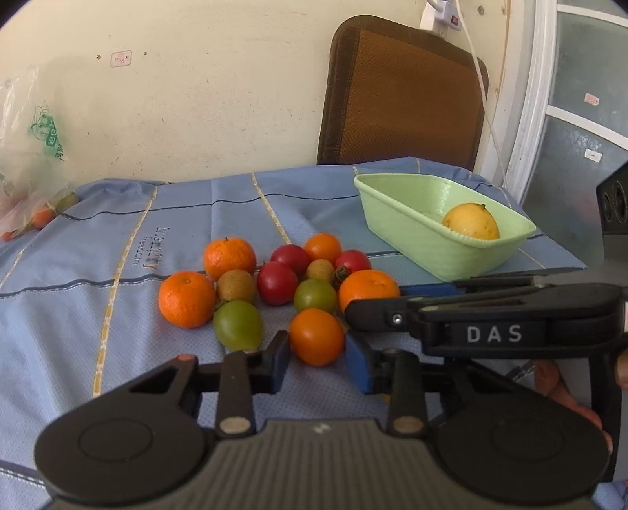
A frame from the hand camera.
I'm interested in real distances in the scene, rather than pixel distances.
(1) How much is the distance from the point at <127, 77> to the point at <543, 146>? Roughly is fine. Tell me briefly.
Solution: About 81 centimetres apart.
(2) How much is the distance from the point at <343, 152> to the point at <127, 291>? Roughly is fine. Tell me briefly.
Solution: About 41 centimetres apart.
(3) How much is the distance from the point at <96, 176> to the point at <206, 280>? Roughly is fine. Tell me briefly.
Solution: About 37 centimetres apart.
